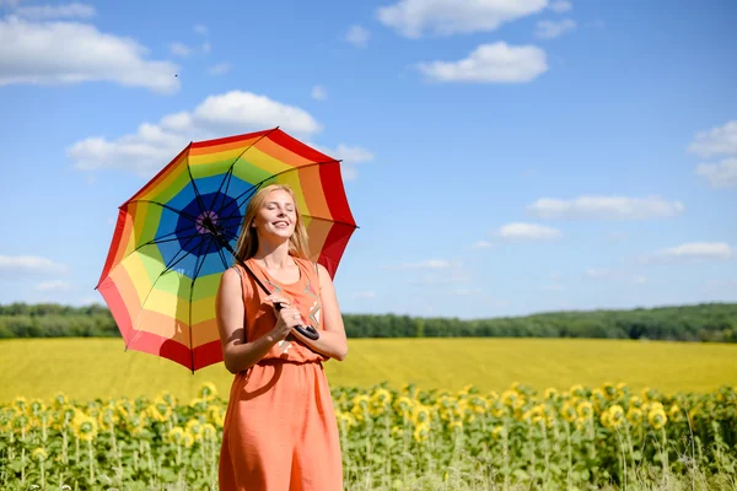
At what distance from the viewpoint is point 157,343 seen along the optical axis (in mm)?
4273

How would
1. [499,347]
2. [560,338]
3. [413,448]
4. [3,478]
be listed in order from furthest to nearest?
[560,338], [499,347], [413,448], [3,478]

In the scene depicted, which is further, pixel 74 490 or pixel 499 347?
pixel 499 347

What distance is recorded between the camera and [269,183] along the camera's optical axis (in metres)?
4.16

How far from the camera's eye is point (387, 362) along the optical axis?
846 inches

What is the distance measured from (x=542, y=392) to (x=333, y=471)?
14600 mm

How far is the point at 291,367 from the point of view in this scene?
11.4 ft

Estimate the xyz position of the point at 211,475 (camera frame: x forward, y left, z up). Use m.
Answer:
(6.73, 1.23, -1.81)

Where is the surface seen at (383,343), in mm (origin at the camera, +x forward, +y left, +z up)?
(26734, -479, -3046)

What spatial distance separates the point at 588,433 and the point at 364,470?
2266 mm

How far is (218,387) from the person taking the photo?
648 inches

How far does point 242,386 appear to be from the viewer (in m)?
3.47

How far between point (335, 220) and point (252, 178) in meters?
0.45

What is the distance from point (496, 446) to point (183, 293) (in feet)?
14.8

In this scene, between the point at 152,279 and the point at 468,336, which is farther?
the point at 468,336

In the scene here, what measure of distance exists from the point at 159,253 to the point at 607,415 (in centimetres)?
515

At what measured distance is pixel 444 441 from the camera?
8133 mm

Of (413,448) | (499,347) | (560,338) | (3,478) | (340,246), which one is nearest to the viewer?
(340,246)

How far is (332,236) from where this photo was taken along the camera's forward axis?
13.8ft

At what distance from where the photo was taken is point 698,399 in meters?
8.79

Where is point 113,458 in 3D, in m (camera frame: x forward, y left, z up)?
(7.09, 2.11, -1.76)

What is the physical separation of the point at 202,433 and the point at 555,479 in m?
3.10

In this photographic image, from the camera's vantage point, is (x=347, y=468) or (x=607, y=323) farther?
(x=607, y=323)
